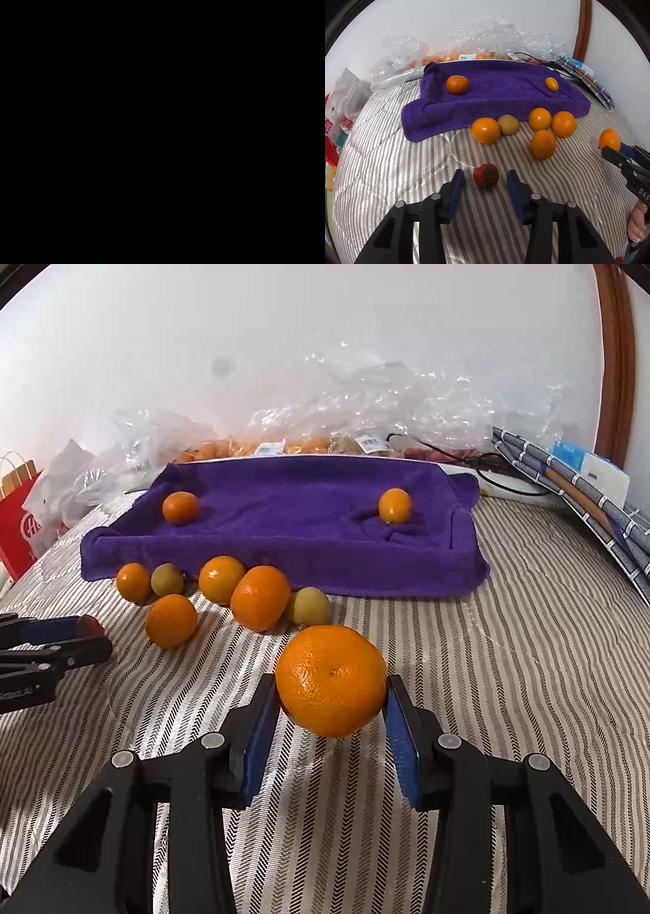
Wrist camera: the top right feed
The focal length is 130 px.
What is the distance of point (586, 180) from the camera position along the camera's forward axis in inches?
4.77

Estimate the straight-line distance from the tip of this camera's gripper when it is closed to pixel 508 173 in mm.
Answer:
29

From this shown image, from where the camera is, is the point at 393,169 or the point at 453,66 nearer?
the point at 393,169

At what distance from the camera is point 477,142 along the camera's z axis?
0.512 ft

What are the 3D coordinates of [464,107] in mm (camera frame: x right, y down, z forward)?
(-25, -40, 147)

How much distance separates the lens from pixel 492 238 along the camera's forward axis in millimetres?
85

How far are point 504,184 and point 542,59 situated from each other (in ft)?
1.44

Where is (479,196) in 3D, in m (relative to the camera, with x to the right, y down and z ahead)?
(-0.006, 0.054, 0.112)

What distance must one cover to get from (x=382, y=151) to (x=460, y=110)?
130 millimetres

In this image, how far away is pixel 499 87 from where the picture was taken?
0.24 m

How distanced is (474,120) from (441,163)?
69 mm

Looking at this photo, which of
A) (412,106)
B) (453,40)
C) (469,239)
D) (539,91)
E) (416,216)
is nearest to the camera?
(416,216)

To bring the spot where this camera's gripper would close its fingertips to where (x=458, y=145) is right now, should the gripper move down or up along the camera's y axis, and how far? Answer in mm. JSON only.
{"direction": "up", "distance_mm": 29}

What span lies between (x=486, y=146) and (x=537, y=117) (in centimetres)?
8.0

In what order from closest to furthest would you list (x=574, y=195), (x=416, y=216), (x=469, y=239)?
(x=416, y=216), (x=469, y=239), (x=574, y=195)

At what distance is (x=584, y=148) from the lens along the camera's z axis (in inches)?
6.23

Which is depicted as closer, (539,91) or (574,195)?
(574,195)

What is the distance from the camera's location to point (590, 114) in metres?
0.23

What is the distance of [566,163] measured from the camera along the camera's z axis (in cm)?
13.9

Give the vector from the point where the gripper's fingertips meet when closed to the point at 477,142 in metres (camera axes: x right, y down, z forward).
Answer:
(-0.010, -0.032, 0.026)

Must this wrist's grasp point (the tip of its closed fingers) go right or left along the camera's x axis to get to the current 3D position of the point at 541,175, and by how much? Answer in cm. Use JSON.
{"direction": "right", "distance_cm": 6.4}

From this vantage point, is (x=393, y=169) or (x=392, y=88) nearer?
(x=393, y=169)

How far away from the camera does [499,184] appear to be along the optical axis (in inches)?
4.80

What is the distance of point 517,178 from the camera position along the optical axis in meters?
0.10

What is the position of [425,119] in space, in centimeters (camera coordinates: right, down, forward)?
(-7.2, -2.6, 13.8)

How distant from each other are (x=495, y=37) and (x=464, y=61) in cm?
21.5

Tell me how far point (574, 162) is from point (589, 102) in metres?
0.16
